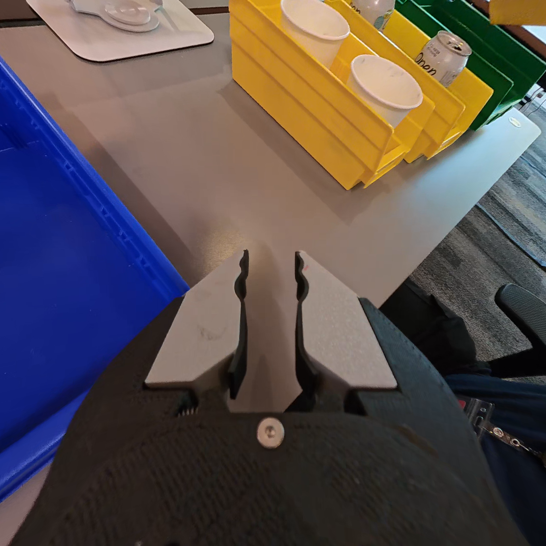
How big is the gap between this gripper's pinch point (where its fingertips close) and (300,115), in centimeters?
25.9

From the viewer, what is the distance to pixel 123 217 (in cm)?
13.5

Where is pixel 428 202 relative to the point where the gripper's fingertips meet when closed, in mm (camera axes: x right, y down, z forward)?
(250, -98, 216)

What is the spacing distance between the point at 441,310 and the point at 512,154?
1.236 ft

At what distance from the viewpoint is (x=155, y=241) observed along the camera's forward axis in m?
0.239

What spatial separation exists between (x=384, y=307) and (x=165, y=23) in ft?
2.097

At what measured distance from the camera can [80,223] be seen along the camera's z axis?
225mm

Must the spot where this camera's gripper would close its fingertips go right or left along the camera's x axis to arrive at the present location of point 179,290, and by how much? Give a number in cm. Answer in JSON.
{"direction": "left", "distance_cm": 5.2}

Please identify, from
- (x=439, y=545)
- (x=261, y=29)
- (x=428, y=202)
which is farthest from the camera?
(x=428, y=202)

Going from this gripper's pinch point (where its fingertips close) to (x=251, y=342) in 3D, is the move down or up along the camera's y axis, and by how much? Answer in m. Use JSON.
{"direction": "down", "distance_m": 0.083}

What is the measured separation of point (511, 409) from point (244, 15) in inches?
24.27

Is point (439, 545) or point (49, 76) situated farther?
point (49, 76)

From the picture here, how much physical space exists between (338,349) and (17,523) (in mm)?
240

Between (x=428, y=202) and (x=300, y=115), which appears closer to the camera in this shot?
(x=300, y=115)

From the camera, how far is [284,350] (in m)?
0.228

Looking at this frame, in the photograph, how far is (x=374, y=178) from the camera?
1.031ft

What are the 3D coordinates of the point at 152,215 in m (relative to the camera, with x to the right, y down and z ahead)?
(-0.130, -0.062, 0.249)

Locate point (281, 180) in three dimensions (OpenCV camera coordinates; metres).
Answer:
(0.012, -0.126, 0.313)

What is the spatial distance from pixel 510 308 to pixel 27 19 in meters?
0.891

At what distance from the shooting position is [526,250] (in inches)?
64.39

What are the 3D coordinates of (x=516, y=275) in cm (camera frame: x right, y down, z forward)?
(160.8, 1.6, 151.4)

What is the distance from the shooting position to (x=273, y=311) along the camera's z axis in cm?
24.0

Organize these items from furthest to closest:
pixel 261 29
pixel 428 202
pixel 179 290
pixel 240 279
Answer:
pixel 428 202 > pixel 261 29 > pixel 179 290 > pixel 240 279

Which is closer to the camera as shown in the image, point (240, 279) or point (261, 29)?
point (240, 279)

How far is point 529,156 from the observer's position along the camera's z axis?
7.259 feet

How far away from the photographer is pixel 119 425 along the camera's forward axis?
54mm

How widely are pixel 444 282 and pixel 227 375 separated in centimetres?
162.4
